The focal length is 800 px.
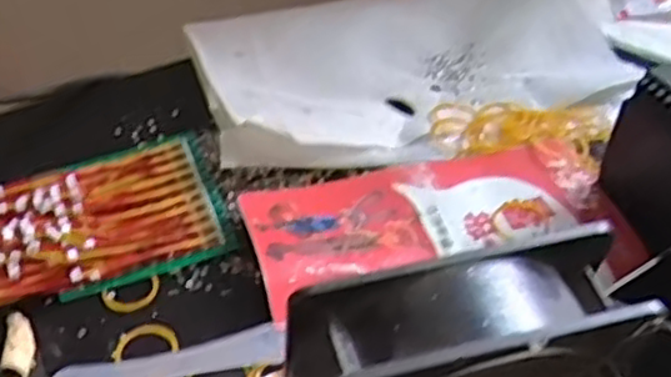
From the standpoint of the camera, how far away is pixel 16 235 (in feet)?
1.375

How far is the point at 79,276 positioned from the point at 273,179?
0.134m

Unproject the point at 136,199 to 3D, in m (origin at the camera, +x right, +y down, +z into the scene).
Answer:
(-0.116, 0.006, 0.458)

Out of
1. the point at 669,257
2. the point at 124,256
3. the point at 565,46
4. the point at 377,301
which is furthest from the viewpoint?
the point at 565,46

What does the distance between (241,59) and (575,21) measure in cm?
24.3

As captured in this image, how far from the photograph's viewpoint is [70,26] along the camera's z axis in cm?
102.2

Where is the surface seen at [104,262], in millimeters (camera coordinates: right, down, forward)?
(-125, 40, 422)

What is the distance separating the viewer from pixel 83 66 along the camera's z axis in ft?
3.410

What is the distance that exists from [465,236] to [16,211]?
9.79 inches

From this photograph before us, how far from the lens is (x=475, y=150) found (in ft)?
1.651

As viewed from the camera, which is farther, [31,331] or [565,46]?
[565,46]

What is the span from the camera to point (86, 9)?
3.330 feet

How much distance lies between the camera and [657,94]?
0.421 meters

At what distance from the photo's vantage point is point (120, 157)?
47.7 cm

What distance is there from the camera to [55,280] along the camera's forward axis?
0.410 metres

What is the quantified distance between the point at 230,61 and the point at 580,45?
0.814 feet

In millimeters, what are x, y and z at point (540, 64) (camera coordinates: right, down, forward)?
(142, -86, 583)

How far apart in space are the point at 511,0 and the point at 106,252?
357mm

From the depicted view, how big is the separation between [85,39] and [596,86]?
2.304ft

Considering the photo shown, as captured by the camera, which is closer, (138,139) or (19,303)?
(19,303)

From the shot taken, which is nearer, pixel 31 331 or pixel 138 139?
pixel 31 331

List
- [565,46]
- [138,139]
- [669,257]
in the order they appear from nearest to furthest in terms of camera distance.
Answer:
1. [669,257]
2. [138,139]
3. [565,46]

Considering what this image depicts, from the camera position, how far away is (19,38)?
3.361 ft
